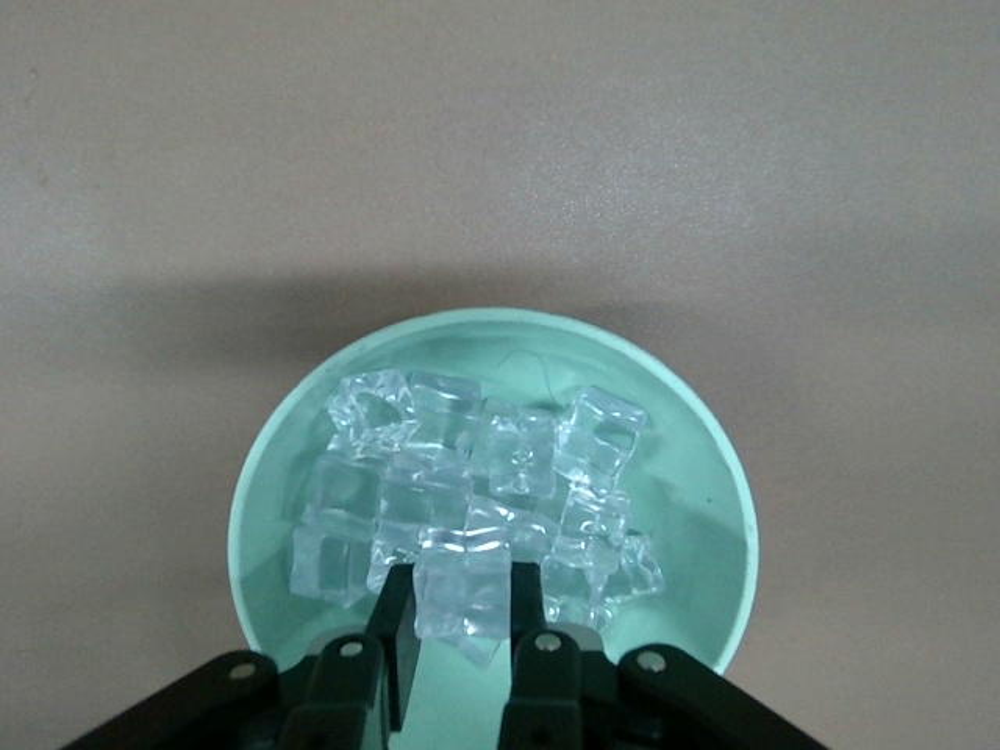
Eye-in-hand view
1. Verify: width of the ice cube near <599, 430> > 10 mm?
Yes
2. how far apart the green bowl near <533, 358> and the ice cube near <599, 430>
Around 29 mm
